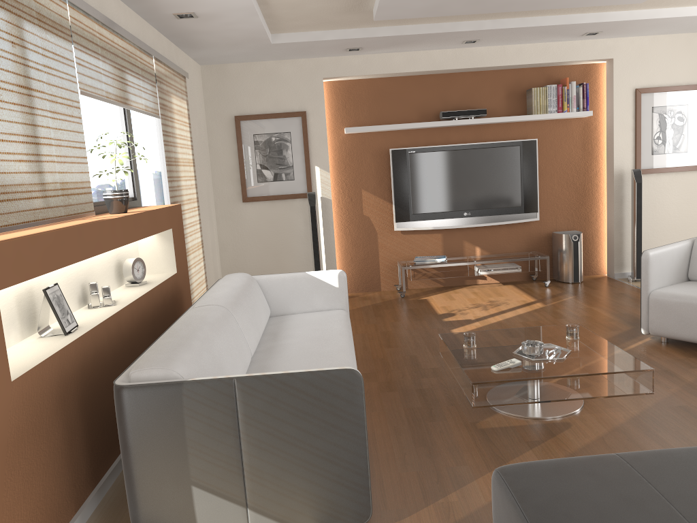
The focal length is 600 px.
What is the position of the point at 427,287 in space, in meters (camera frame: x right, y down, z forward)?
(0.88, 0.29, 6.77)

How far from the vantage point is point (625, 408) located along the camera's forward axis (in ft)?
10.6

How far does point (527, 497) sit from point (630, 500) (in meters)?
0.29

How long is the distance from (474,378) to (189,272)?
2808mm

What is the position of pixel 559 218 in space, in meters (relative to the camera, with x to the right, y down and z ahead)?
(2.34, -0.47, 6.70)

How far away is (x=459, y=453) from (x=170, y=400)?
1426 millimetres

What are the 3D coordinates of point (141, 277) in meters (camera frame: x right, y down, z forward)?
(-1.32, 0.10, 3.86)

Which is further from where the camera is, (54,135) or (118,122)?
(118,122)

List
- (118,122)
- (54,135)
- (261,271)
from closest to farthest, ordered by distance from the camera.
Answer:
(54,135)
(118,122)
(261,271)

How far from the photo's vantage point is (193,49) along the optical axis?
534cm

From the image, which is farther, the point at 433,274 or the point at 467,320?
the point at 433,274

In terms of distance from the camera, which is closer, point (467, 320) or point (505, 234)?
point (467, 320)

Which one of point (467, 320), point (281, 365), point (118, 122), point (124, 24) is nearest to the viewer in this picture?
point (281, 365)

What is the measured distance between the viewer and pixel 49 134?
2.64m

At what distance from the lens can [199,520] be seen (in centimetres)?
223

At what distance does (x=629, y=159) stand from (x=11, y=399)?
6175 mm

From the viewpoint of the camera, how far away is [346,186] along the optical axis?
6.58 m

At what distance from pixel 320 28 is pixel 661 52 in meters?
3.60

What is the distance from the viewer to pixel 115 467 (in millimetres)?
2849

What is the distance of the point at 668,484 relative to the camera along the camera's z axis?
1.84 m

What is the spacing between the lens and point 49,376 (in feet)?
7.61

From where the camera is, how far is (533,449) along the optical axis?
9.37ft

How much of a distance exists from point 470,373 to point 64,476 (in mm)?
1893
